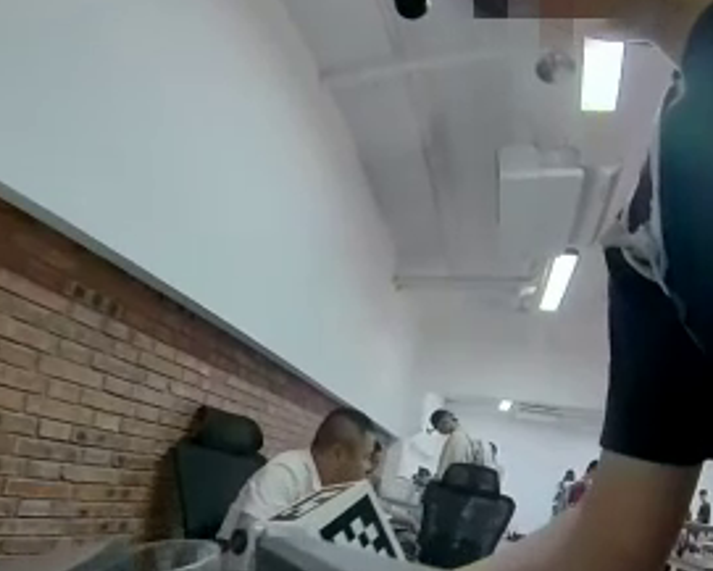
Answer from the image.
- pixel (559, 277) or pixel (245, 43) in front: pixel (245, 43)
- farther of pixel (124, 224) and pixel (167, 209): pixel (167, 209)
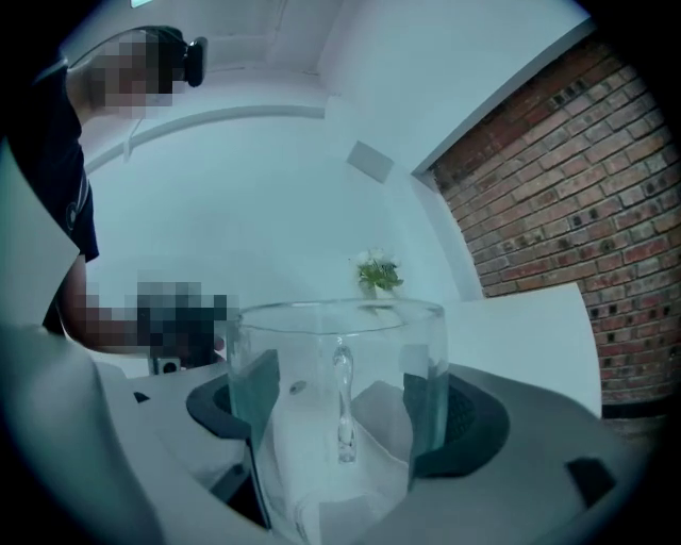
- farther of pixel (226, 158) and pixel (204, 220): pixel (226, 158)
